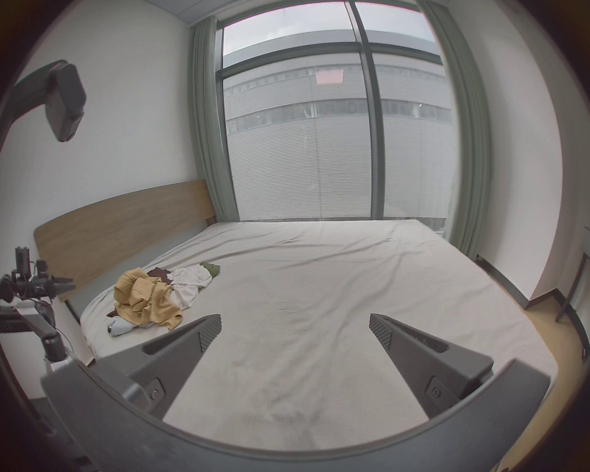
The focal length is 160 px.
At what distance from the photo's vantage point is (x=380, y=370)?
0.27 meters

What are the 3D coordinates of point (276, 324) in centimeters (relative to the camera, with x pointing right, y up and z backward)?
(-5.3, -26.3, -44.3)

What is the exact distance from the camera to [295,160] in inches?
54.09

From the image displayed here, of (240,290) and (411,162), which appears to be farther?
(411,162)

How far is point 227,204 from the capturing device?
1.51 meters

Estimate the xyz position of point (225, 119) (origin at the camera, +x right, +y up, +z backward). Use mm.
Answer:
(-717, 1206, -1347)

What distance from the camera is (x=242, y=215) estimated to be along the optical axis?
1658 mm

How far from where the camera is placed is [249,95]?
47.77 inches

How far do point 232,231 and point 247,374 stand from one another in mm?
1130

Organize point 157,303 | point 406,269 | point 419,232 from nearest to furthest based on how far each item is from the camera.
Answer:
point 157,303, point 406,269, point 419,232

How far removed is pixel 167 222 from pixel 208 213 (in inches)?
19.40

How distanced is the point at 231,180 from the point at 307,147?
83.3cm

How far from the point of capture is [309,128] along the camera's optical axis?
1245mm

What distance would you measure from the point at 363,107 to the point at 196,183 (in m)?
1.68

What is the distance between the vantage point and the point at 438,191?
3.492 feet

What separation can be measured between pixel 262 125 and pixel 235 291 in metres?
1.46

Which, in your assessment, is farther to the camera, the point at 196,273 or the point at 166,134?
the point at 166,134

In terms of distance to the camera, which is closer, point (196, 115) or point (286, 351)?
point (286, 351)

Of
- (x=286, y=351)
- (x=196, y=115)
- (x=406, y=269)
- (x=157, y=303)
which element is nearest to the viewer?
(x=286, y=351)

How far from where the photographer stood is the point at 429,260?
2.071 ft

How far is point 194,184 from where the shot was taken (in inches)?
52.08

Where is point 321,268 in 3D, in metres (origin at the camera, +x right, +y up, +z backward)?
(0.120, -0.142, -0.691)

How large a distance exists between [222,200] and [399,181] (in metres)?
1.63
